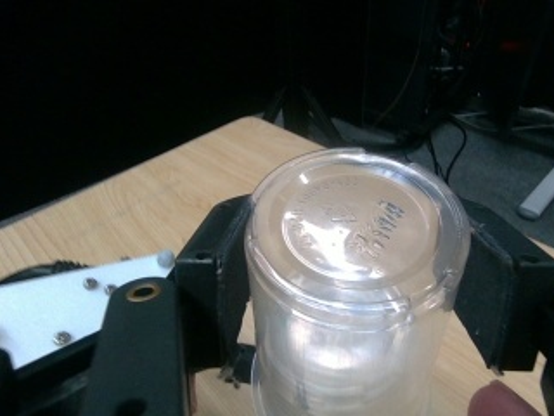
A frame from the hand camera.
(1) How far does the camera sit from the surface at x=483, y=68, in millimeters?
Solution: 1721
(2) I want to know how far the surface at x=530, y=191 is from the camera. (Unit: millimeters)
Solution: 1341
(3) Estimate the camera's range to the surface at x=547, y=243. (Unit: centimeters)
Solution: 113.4
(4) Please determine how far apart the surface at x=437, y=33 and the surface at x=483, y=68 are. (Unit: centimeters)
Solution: 55.5
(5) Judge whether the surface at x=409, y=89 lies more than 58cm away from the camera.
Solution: yep
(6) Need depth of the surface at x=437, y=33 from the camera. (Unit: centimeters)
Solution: 134.0
